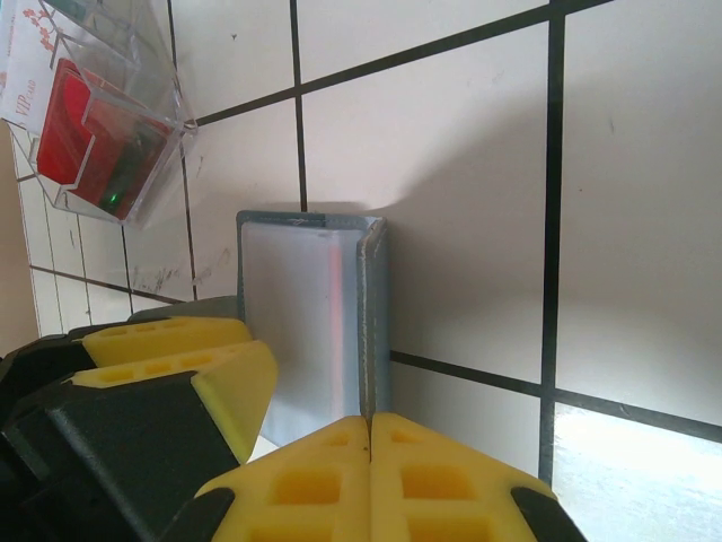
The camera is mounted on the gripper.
Let me know whether the surface at (42, 98) is farther from the camera than 0.6m.
A) No
B) Yes
A) No
Pick the farther one: the surface at (472, 89) or the surface at (349, 351).
A) the surface at (472, 89)
B) the surface at (349, 351)
B) the surface at (349, 351)
Compare the depth of the surface at (341, 226) and the surface at (263, 70). Which is farther?
A) the surface at (263, 70)
B) the surface at (341, 226)
A) the surface at (263, 70)
